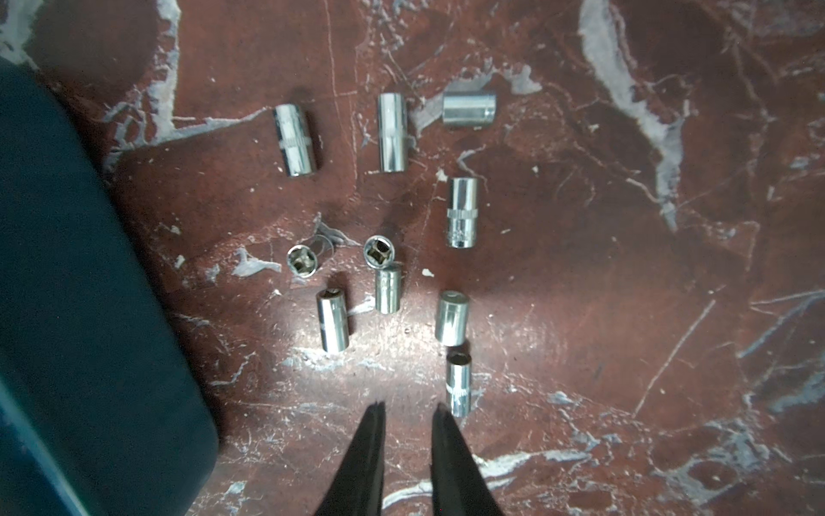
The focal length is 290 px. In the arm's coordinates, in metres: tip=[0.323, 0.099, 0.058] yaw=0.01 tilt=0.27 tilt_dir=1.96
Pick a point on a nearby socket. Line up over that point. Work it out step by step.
Nearby socket: at (457, 385)
Where the gripper would land: (417, 341)
Offset right in the image ≈ 0.020 m
Offset up in the image ≈ -0.013 m
Image right, in the arm's axes = (cos(yaw), sin(yaw)) = (cos(0.01), sin(0.01)) = (1.000, 0.010)
Image up, in the arm's axes = (-sin(yaw), cos(yaw)) = (-0.010, 1.000)
Move = offset right * image right + offset up * image up = 0.020 * (1.000, 0.010) + (-0.013) * (-0.010, 1.000) = (0.020, -0.013) m
Target = tip + move = (0.323, 0.099) + (0.020, -0.013) = (0.343, 0.086) m
Distance to move = sqrt(0.020^2 + (-0.013)^2) = 0.024 m
Lined up before moving (within 0.02 m)? 0.024 >= 0.02, so no
